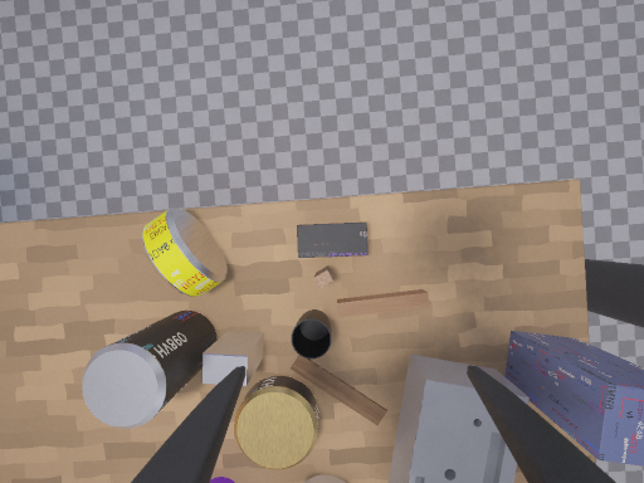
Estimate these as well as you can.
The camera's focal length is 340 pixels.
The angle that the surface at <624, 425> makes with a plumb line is 90°.
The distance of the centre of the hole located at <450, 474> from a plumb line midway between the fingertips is 184 millimeters.
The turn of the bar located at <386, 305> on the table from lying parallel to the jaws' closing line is 7°.
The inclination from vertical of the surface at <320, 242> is 90°.
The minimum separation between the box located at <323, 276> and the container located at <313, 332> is 29 millimeters.
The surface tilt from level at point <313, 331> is 1°.
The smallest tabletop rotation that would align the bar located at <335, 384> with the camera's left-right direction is 33°.
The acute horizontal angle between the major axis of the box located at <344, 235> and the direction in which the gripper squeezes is 2°.
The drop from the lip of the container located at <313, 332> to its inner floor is 48 millimeters.
